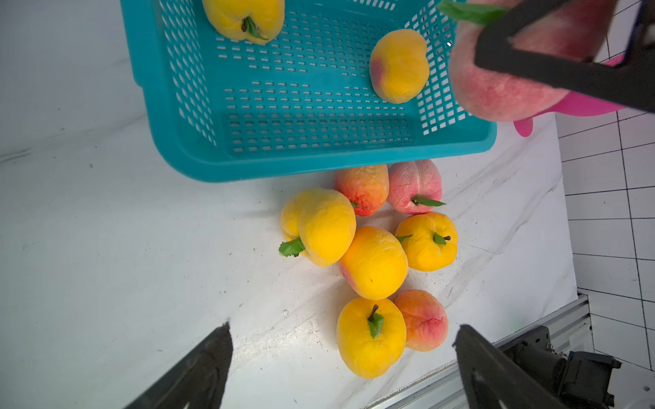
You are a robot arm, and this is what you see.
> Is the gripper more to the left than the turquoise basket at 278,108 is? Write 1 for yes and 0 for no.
0
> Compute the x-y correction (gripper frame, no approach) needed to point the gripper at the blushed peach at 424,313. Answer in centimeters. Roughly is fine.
Move the gripper 10cm right and 14cm down.
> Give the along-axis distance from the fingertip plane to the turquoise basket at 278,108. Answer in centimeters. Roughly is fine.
Around 23cm forward.
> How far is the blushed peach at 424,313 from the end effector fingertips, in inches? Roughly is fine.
It's 9in.
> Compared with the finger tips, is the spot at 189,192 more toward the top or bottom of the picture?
The spot at 189,192 is nearer the top of the picture than the finger tips.
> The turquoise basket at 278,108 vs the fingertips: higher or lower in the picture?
In the picture, the turquoise basket at 278,108 appears higher than the fingertips.
